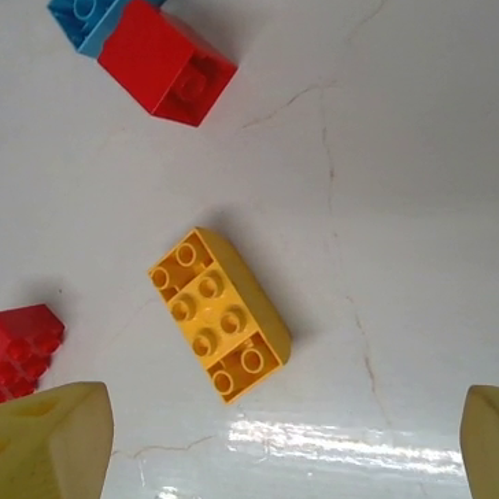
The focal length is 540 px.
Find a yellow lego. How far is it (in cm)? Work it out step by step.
Location: (218, 314)
Opposite edges: (176, 245), (265, 377)
Apparent span = √((265 - 176)² + (377 - 245)²) = 159 px
True span ≈ 6.1 cm
Depth = focal length × true span / apparent span = 540 × 6.1 / 159 = 20.7 cm
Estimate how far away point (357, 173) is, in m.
0.203
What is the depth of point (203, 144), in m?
0.233
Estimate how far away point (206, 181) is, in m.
0.233
